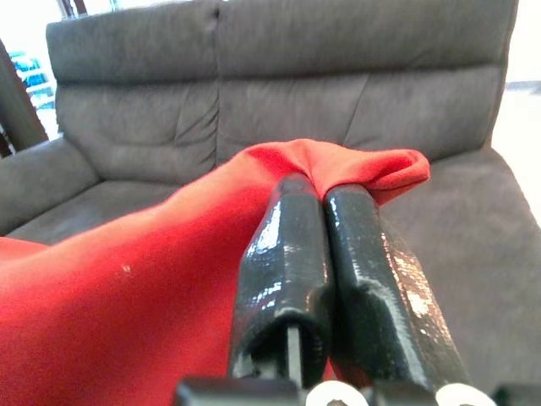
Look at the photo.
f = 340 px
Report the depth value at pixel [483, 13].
Somewhere near 27.4 in.
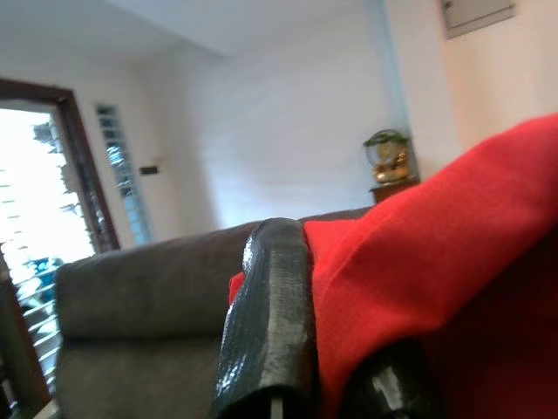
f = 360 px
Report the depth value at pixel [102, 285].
Somewhere near 32.5 in.
